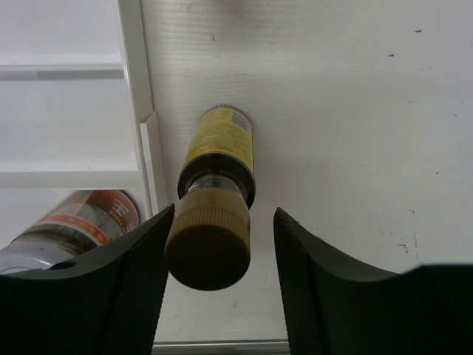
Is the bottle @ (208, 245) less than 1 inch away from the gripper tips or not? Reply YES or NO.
NO.
